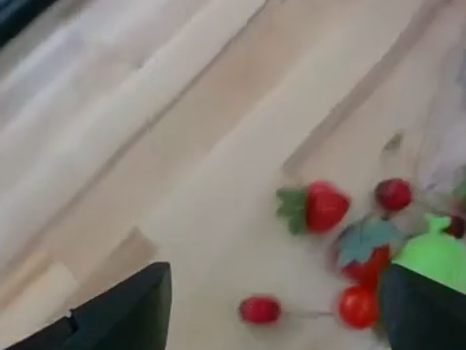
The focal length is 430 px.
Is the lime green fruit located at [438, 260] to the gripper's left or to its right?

For the lime green fruit located at [438, 260], it's right.

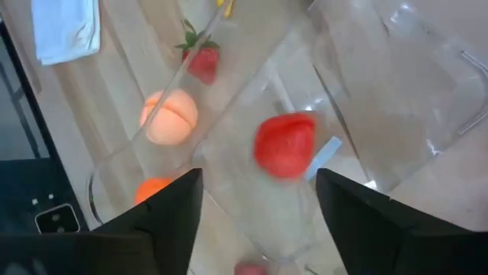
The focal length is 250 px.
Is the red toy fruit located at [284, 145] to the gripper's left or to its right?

For the red toy fruit located at [284, 145], it's right.

